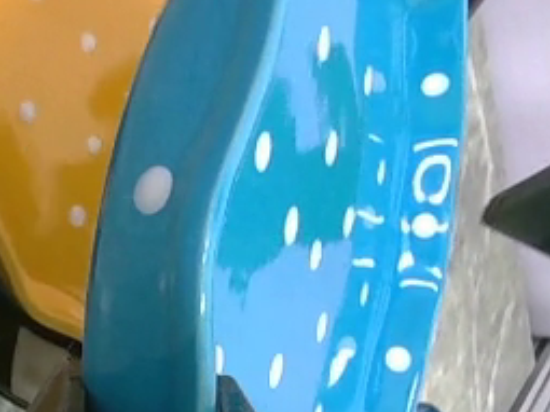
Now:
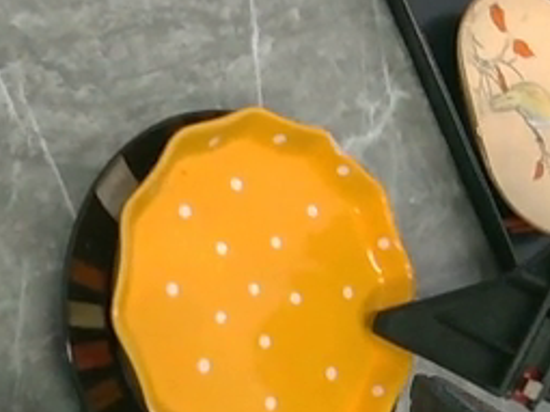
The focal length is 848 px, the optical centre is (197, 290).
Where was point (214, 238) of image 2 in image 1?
[78, 27]
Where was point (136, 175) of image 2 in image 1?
out of view
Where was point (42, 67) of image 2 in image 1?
out of view
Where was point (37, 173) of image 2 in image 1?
out of view
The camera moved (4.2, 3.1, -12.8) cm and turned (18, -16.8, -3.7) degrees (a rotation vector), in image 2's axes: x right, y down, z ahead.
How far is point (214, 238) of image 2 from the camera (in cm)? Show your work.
In image 1: (78, 27)
Lens distortion: small
Without the rotation = (78, 27) rotated by (-18, 16.8, 3.7) degrees = (338, 304)
Shift in x = 338 − 214 = 124 px
Pixels from centre = 338 − 197 = 141 px
Depth = (focal length × move right − pixels from centre × move ahead) / shift = (848 × 4.2 − 141 × (-12.8)) / 124 = (3561.6 − (-1804.8)) / 124 = 5366.4 / 124 = 43.3 cm
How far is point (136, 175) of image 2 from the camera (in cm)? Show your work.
In image 1: out of view, so can't triangulate
Depth ≈ 41.9 cm
